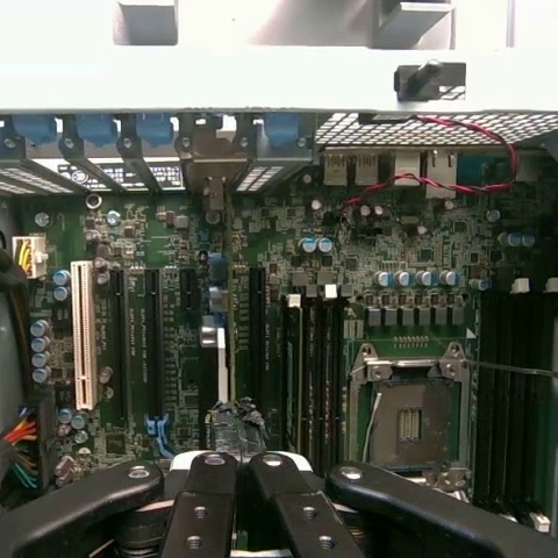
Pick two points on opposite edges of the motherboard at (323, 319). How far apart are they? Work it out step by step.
Real span ≈ 27.6 cm
Edge pixels: (30, 310), (483, 325)
Span in the image = √((483 - 30)² + (325 - 310)²) = 453 px
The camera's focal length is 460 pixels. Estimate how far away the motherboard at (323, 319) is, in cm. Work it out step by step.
Distance from the camera = focal length · real span / span in the image = 460 · 27.6 / 453 = 28.0 cm
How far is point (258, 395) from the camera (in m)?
0.28
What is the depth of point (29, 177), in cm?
20.0
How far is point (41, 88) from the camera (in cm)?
11.9
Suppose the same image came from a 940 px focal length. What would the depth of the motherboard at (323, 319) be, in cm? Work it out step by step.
Distance from the camera = focal length · real span / span in the image = 940 · 27.6 / 453 = 57.3 cm
